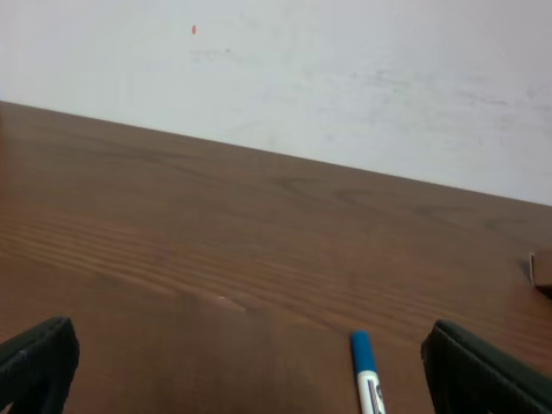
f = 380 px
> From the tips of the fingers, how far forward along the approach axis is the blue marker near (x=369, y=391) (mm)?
104 mm along the approach axis.
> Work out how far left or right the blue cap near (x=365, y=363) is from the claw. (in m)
About 0.087 m right.
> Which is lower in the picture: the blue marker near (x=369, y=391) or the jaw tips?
In the picture, the blue marker near (x=369, y=391) appears lower than the jaw tips.
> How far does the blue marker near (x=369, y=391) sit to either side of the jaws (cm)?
Close to 8.4 cm right.
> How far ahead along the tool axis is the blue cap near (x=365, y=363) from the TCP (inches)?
5.0 in from the fingertips.
